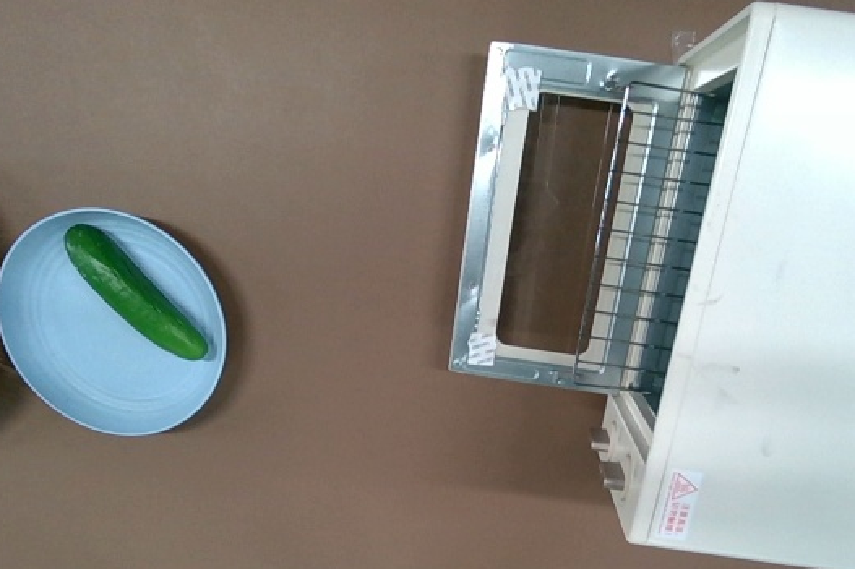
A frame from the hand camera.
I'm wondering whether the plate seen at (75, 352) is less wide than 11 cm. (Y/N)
N

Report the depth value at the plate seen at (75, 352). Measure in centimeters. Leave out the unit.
63.0

